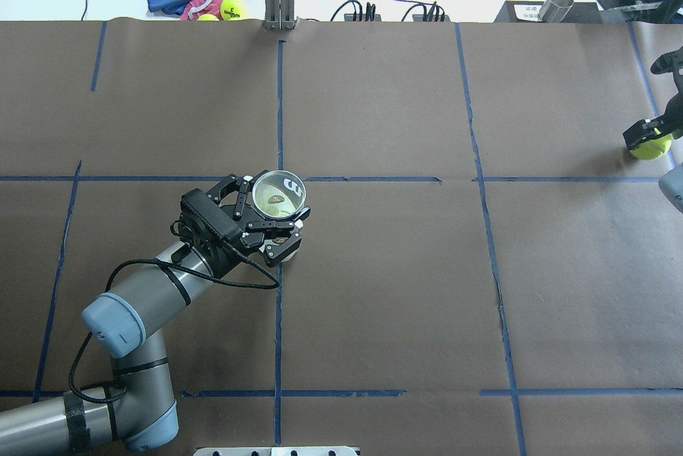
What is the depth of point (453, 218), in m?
0.871
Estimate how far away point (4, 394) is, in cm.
74.7
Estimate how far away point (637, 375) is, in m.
0.771
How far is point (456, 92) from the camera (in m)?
0.977
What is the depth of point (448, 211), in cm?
87.8
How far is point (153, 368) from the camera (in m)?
0.619
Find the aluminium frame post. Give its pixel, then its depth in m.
(279, 15), 0.994 m
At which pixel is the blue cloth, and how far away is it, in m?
(177, 6), 1.168 m
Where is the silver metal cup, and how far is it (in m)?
(552, 11), 1.075 m
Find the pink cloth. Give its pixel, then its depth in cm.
(214, 8), 114.6 cm
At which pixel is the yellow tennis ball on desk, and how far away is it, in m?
(231, 10), 1.123 m
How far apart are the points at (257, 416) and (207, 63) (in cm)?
72.9
